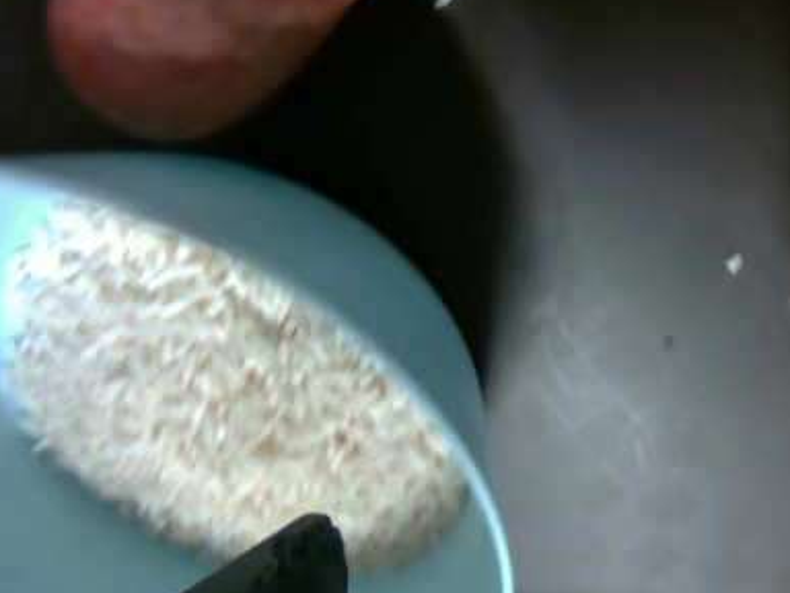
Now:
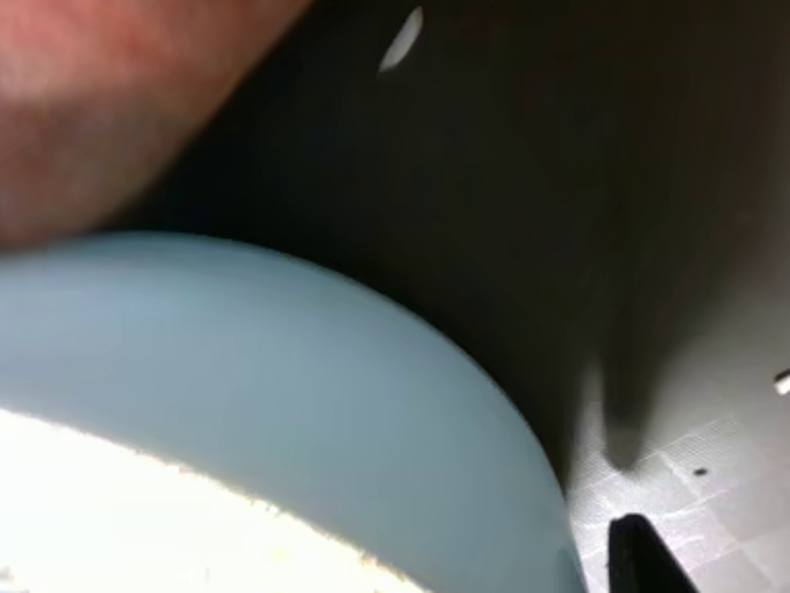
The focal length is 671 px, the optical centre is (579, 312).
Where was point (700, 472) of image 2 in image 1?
[668, 338]
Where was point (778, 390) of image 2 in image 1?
[728, 270]
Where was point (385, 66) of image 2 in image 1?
[438, 8]
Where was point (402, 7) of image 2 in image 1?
out of view
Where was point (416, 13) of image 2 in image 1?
out of view
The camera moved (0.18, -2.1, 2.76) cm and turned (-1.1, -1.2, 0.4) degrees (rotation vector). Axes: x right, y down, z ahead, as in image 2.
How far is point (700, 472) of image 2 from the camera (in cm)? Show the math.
Same point in image 1: (668, 338)
Lens distortion: small
With the camera's turn undone = (668, 338) rotated by (1.1, 1.2, -0.4) degrees = (682, 324)
Shift in y = 324 - 472 = -148 px
Pixels from centre = 324 - 312 = 12 px
Depth = (focal length * move down - pixels from centre * move ahead) / shift = (671 * (-2.1) - 12 * 2.76) / (-148) = (-1409.1 - 33.12) / (-148) = -1442.22 / (-148) = 9.7 cm
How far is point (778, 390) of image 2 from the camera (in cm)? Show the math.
Same point in image 1: (728, 270)
Lens distortion: small
With the camera's turn undone = (728, 270) rotated by (1.1, 1.2, -0.4) degrees = (743, 256)
Shift in y = 256 - 390 = -134 px
Pixels from centre = 256 - 312 = -56 px
Depth = (focal length * move down - pixels from centre * move ahead) / shift = (671 * (-2.1) - (-56) * 2.76) / (-134) = (-1409.1 - (-154.56)) / (-134) = -1254.54 / (-134) = 9.4 cm
